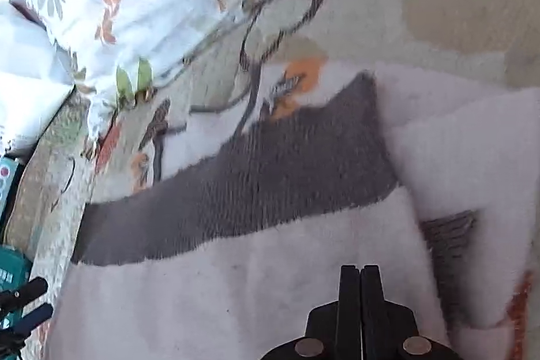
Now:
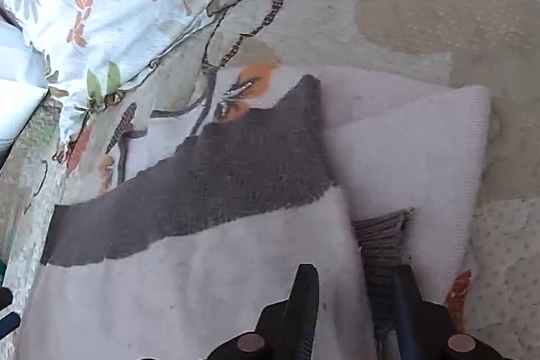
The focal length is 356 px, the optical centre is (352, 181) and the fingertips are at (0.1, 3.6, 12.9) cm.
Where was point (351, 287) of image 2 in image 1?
[423, 288]
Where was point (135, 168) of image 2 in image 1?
[173, 166]
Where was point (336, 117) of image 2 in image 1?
[392, 116]
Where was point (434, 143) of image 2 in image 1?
[498, 144]
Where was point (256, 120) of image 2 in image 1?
[309, 118]
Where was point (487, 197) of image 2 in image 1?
out of view
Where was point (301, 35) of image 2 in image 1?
[345, 31]
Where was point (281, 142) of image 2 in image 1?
[340, 140]
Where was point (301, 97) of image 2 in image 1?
[358, 95]
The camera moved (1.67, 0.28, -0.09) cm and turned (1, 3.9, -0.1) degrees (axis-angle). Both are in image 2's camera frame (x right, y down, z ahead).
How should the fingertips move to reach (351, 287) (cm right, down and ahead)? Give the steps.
In image 1: (423, 288)
Lens distortion: small
Corrected for the turn = (423, 288) rotated by (-1, -3.9, 0.1) degrees = (398, 294)
Disparity in x = 398 - 351 = 47 px
Pixels from centre = 398 - 352 = 46 px
Depth = (focal length · move right - pixels from centre · move ahead) / disparity = (356 · 1.67 - 46 · (-0.09)) / 47 = (594.52 - (-4.14)) / 47 = 598.66 / 47 = 12.7 cm
Right of the camera = (x - centre x) · depth / focal length = (351 - 352) · 12.7 / 356 = 0.0 cm
Down from the camera = (y - centre y) · depth / focal length = (287 - 181) · 12.7 / 356 = 3.8 cm
Offset = (right, down, depth) - fingertips = (0.0, 3.8, 12.7) - (0.1, 3.6, 12.9) = (-0.1, 0.2, -0.2) cm
Between the fingers? yes
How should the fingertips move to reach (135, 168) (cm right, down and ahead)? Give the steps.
In image 1: (173, 166)
Lens distortion: too large to triangulate
Depth by eye ≈ 29.0 cm
Right of the camera ≈ -20.4 cm
Down from the camera ≈ -1.3 cm
Offset = (right, down, depth) - fingertips = (-20.4, -1.3, 29.0) - (0.1, 3.6, 12.9) = (-20.5, -4.9, 16.1) cm
Between the fingers? no
